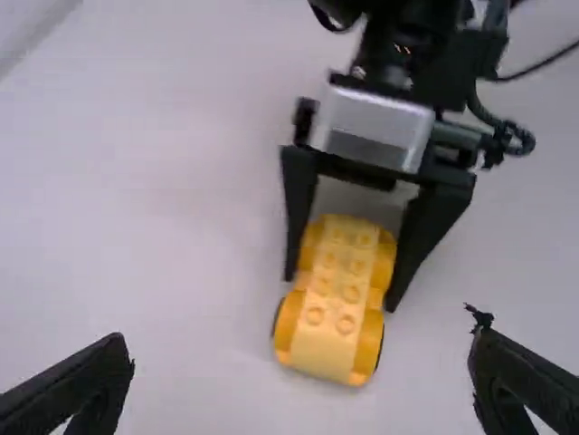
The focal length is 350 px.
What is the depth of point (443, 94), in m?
0.195
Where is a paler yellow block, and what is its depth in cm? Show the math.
Pixel: (328, 331)
Opposite edges: (318, 376), (357, 219)
Apparent size = sqrt((357 - 318)^2 + (376 - 219)^2) = 162 px
Physical size ≈ 9.6 cm
Depth = focal length * physical size / apparent size = 350 * 9.6 / 162 = 20.7 cm
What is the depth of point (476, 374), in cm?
9.1
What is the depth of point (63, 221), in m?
0.297
